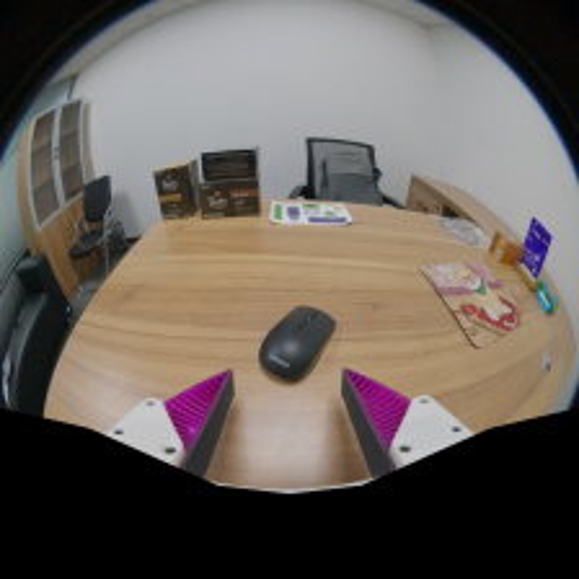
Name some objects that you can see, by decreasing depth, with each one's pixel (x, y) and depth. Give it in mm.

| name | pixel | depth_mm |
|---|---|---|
| black chair | [334, 169] | 1063 |
| white green booklet | [283, 213] | 538 |
| brown cardboard box | [233, 197] | 492 |
| brown cardboard box | [177, 184] | 467 |
| black computer mouse | [303, 332] | 245 |

